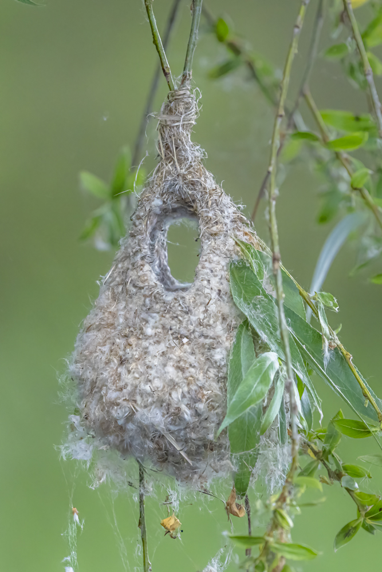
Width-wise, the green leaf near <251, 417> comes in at 1.7cm.
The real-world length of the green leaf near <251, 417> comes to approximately 8.7cm.
